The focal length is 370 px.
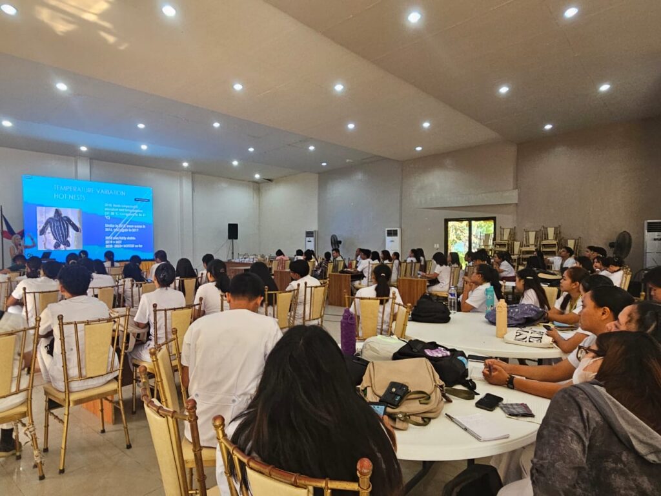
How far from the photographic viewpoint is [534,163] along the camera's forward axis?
930 centimetres

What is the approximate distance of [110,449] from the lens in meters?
2.50

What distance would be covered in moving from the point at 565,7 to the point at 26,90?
7.72 meters

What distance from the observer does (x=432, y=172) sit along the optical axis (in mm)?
11031

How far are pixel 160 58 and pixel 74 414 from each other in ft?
14.0

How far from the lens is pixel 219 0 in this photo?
12.4 ft

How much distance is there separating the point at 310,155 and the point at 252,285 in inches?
379

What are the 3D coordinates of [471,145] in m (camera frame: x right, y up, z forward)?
(3.82, 2.77, 10.05)

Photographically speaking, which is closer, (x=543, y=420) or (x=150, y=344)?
(x=543, y=420)

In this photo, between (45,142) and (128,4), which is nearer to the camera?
(128,4)

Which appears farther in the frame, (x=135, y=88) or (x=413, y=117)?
(x=413, y=117)

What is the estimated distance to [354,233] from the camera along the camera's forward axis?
12930mm

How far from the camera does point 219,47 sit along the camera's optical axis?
4.65 m

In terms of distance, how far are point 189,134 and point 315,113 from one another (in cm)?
337

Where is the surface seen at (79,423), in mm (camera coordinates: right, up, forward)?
(-1939, -1360, 2865)

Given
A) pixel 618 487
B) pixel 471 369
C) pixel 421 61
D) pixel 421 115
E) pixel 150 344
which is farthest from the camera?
pixel 421 115

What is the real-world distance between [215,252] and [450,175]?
353 inches

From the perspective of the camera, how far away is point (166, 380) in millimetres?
1577

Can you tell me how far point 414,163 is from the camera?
1147 cm

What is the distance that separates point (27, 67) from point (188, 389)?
6.02m

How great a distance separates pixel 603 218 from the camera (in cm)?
843

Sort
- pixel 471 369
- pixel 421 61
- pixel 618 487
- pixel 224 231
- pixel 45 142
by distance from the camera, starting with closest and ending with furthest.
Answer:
pixel 618 487
pixel 471 369
pixel 421 61
pixel 45 142
pixel 224 231

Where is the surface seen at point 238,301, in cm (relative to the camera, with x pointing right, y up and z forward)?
(-48, -28, 192)
